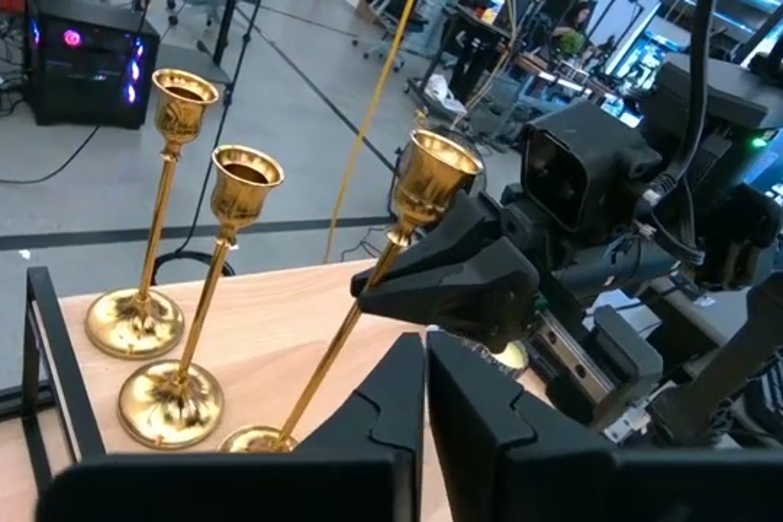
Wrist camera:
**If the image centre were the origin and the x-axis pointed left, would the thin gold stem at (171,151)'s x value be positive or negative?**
positive

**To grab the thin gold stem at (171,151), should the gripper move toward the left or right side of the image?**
left

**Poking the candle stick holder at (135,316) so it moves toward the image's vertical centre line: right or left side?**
left

